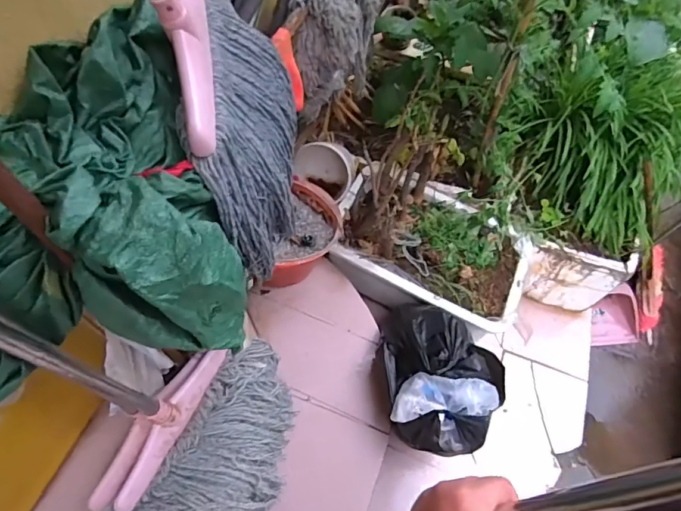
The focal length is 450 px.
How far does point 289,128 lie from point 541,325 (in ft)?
3.68

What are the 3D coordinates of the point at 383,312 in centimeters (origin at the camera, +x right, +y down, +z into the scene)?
(11.8, 15.3, 120.0)

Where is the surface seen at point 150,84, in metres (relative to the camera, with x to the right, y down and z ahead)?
(-0.252, -0.227, 0.597)

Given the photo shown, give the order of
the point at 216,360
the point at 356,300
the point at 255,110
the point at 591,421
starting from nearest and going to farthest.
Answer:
the point at 255,110
the point at 216,360
the point at 356,300
the point at 591,421

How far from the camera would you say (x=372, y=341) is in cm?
114.5

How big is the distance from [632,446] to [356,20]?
1.56m

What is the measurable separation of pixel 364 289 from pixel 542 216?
59.6 cm

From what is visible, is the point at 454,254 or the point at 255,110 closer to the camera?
the point at 255,110

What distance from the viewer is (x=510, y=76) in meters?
1.09

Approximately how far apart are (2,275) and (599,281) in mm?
1417

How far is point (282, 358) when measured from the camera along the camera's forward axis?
46.07 inches

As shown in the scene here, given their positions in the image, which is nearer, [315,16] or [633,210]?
[315,16]

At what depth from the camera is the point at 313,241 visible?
3.621 ft

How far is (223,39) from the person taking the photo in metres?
0.66

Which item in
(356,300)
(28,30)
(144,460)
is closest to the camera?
(28,30)

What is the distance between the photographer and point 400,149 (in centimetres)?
113.3

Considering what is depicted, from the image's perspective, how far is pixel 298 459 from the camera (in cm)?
103.7

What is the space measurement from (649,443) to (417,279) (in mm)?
1024

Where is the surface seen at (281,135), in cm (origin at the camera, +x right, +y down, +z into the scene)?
(-9.5, -19.6, 73.0)

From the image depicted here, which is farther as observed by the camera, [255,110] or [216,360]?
[216,360]

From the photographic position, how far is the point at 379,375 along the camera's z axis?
109.4 centimetres

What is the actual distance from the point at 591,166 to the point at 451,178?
40.0 centimetres

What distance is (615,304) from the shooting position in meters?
1.65
